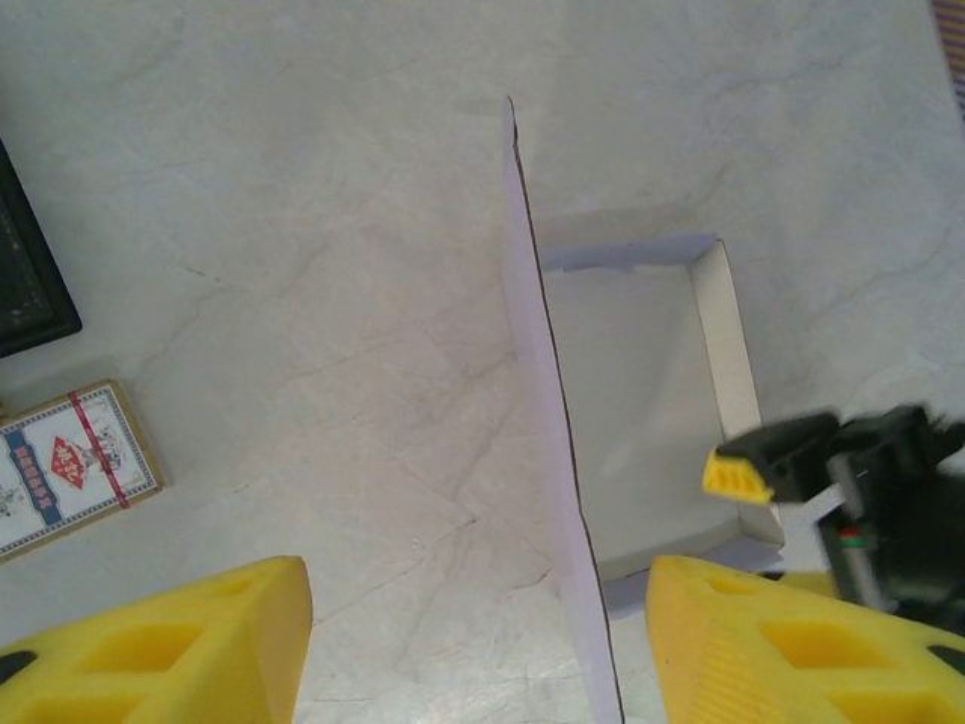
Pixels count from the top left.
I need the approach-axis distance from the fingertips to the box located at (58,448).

15.5 cm

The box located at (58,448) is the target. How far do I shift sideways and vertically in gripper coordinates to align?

18.9 cm left / 7.9 cm down

